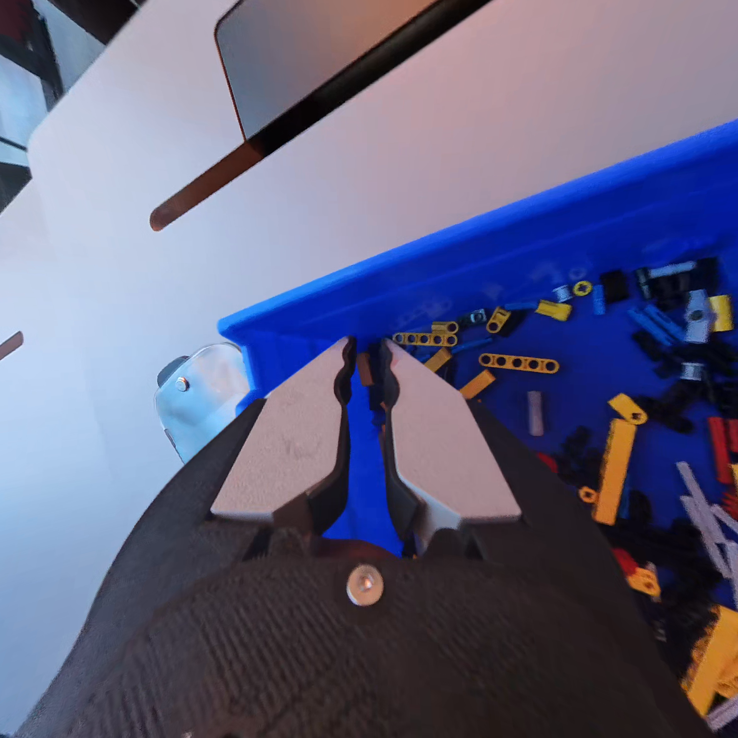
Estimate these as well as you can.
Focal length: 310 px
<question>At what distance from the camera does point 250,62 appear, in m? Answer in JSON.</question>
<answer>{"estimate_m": 0.226}</answer>
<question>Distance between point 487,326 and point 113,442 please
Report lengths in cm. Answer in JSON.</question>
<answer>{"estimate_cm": 37.7}</answer>
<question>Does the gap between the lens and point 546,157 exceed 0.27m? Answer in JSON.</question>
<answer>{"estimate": false}</answer>
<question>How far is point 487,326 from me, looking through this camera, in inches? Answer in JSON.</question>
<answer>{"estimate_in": 6.8}</answer>
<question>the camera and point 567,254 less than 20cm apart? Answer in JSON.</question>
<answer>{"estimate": true}</answer>
